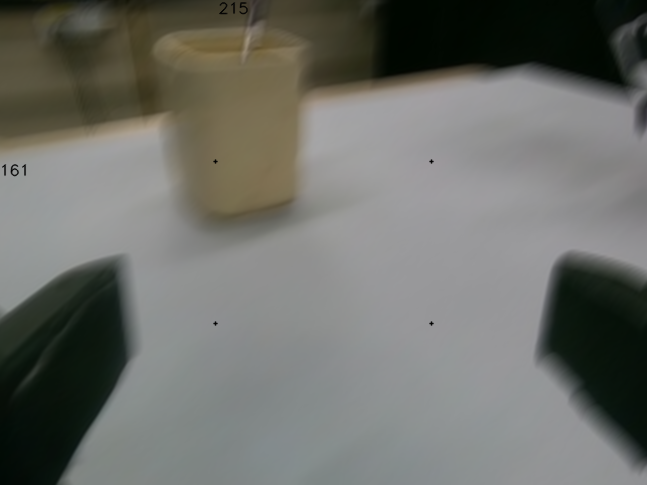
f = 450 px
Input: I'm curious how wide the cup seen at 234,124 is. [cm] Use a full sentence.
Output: The breadth of the cup seen at 234,124 is about 9.2 cm.
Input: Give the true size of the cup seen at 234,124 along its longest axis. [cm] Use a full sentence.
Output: The real-world length of the cup seen at 234,124 comes to approximately 13.6 cm.
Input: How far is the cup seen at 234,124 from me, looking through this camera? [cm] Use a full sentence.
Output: From the look of it, the cup seen at 234,124 is 27.3 cm from the camera.
